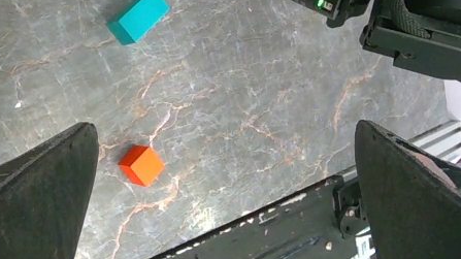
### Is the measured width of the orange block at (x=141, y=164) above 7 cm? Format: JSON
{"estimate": false}

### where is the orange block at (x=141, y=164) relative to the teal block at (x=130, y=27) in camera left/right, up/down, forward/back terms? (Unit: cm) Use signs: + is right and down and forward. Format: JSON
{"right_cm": 1.0, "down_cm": 11.9, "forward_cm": -0.1}

